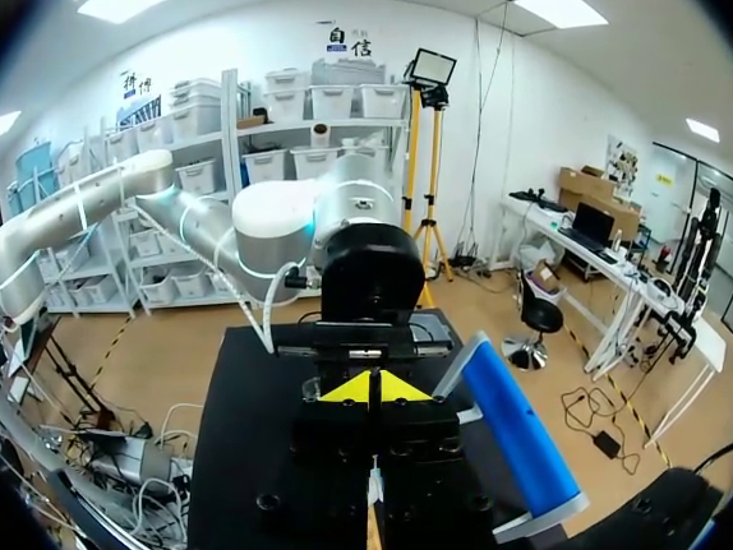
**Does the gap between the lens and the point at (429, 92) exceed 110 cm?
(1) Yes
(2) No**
(1)

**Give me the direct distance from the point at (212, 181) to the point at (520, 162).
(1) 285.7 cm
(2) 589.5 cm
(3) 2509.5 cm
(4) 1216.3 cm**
(1)

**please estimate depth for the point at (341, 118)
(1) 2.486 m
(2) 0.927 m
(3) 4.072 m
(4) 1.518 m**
(4)

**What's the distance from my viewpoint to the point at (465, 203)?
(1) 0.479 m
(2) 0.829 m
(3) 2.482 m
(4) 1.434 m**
(3)

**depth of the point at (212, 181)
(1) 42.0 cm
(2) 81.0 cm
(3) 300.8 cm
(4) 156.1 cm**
(4)

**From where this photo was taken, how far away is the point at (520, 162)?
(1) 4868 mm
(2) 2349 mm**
(2)

